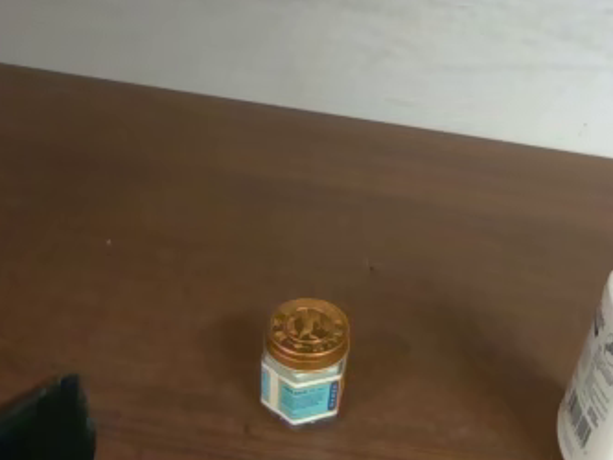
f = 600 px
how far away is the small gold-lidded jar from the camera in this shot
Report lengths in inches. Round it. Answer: It's roughly 11 inches from the lens.
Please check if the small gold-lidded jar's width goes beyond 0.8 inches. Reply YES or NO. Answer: YES
